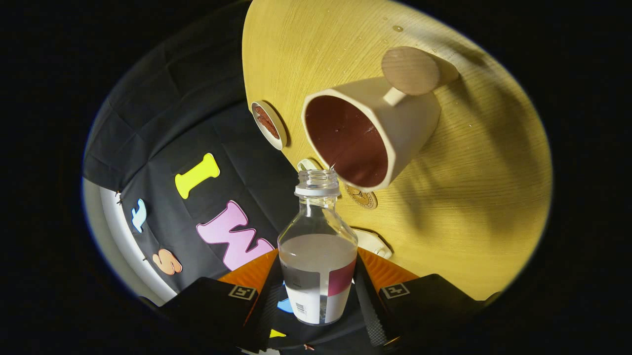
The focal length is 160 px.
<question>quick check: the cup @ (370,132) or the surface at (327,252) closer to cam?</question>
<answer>The surface at (327,252).</answer>
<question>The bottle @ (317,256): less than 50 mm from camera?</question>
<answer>Nope.</answer>
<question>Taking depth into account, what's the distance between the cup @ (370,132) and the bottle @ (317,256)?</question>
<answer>About 140 mm.</answer>
